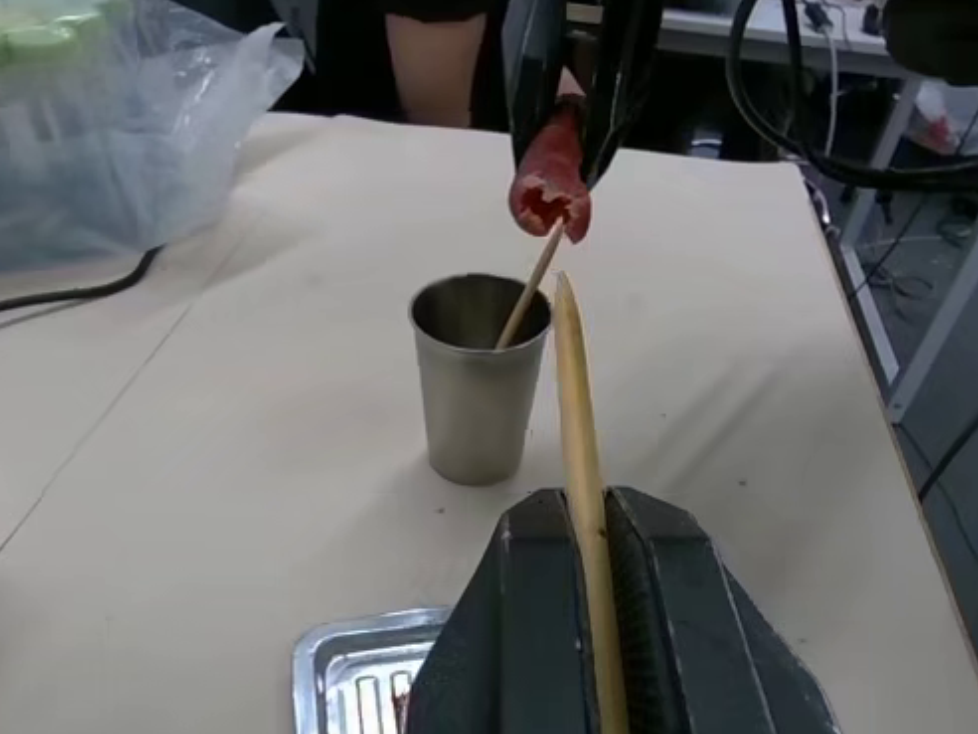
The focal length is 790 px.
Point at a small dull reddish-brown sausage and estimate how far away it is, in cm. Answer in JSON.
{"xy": [555, 187], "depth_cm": 17.8}
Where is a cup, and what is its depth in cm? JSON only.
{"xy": [476, 386], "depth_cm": 32.4}
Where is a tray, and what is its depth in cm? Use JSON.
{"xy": [352, 665], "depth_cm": 28.7}
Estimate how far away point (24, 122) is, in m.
0.46
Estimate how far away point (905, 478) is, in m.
0.39
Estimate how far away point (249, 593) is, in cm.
31.6
